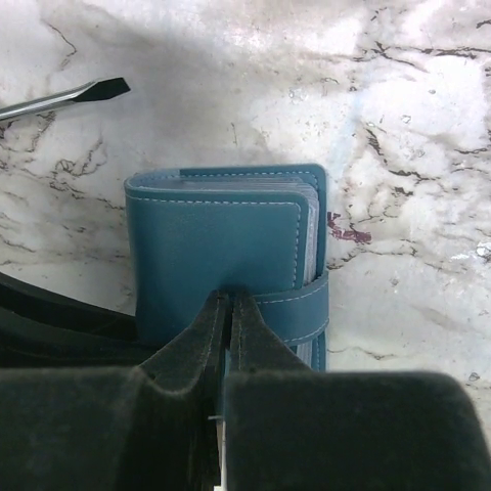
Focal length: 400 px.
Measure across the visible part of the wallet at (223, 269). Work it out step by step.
Actual size ≈ 7.4 cm
Opposite edges: (134, 272), (325, 267)
Size in pixels = sqrt((325 - 134)^2 + (272 - 267)^2) = 191 px
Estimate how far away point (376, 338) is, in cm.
17.0
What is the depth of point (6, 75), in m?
0.166
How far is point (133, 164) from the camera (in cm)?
16.7
